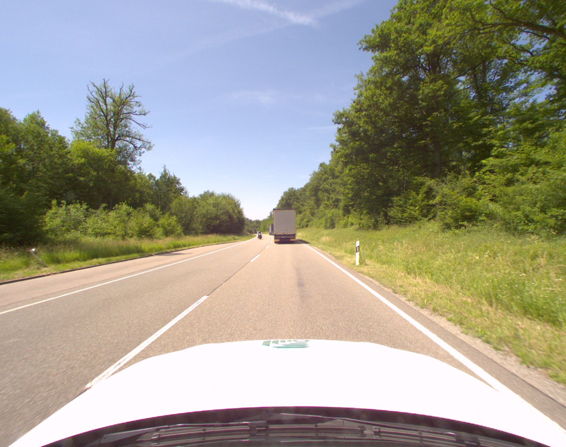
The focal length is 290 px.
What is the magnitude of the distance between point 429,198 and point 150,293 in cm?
2860

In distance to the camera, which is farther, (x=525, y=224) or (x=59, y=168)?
(x=59, y=168)

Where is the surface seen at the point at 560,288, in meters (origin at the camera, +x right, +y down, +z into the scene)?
(4.99, 1.16, 5.25)

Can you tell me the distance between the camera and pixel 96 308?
5983mm

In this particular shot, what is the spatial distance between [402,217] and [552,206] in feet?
58.3

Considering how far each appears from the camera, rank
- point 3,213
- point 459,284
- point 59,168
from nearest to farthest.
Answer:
point 459,284, point 3,213, point 59,168

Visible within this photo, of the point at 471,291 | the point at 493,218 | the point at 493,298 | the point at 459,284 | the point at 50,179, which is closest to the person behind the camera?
the point at 493,298

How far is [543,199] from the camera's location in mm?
10718

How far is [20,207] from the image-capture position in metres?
19.0

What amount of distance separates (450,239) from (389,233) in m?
11.7

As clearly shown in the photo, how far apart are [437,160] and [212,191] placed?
51.3 m

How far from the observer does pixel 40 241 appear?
19.1 m

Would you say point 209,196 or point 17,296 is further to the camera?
point 209,196

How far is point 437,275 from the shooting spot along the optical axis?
865cm

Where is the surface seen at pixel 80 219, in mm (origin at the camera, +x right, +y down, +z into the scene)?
(-20486, -363, 29488)

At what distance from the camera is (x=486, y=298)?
6.35 meters

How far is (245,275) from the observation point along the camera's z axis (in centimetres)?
1022

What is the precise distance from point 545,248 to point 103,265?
1705 centimetres

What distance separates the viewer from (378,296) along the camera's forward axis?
6.48 m

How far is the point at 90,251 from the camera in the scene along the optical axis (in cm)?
1863

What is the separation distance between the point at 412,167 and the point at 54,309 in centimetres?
3006

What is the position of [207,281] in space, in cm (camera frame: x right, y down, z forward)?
(-231, 176, 890)

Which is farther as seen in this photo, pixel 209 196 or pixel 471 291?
pixel 209 196
